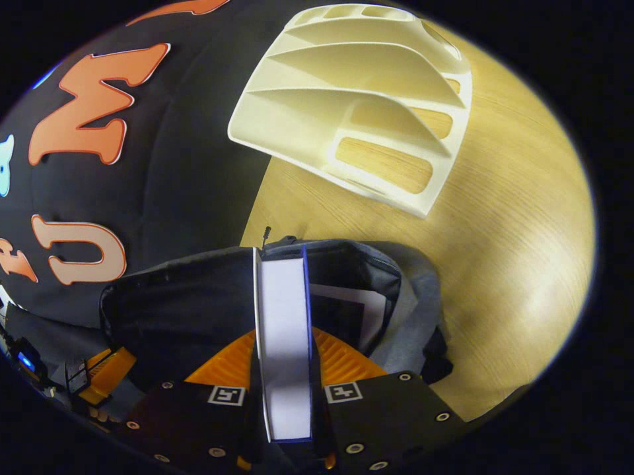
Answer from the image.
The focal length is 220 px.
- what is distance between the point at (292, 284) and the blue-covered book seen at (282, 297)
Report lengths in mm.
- 12 mm
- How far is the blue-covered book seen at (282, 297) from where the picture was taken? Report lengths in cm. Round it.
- 13 cm
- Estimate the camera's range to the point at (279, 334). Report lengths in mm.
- 118 mm
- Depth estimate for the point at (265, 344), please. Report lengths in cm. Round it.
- 11 cm
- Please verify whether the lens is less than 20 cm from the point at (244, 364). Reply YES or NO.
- YES
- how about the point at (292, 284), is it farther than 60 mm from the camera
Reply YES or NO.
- YES
